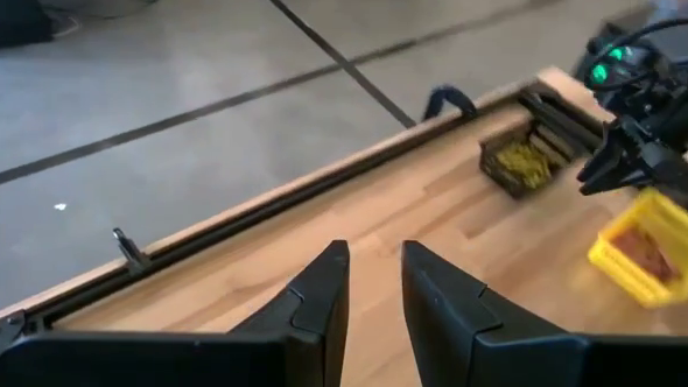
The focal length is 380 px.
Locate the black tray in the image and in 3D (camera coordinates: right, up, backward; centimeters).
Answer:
[526, 157], at (31.5, 6.1, -64.9)

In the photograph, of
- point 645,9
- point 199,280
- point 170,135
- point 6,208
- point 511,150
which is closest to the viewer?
point 199,280

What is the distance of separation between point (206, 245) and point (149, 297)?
0.092m

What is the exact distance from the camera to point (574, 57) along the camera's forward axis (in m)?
2.591

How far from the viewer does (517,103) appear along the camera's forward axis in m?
0.765

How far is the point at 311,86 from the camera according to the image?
2161 mm

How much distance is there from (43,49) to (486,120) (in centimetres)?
260.5

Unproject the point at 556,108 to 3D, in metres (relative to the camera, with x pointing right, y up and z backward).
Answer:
(0.428, 0.170, -0.755)

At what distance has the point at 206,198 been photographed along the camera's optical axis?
1608mm

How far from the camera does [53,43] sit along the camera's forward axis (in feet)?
7.317

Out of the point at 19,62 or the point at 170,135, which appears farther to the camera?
the point at 19,62

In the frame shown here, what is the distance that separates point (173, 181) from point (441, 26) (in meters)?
2.152

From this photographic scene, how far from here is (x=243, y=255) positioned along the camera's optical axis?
507 millimetres

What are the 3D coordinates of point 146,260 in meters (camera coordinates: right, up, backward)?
(-0.244, -0.083, -0.464)

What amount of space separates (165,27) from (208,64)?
526 mm

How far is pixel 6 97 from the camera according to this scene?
1.914m

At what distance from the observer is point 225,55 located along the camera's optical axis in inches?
90.52

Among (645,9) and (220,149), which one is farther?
(645,9)
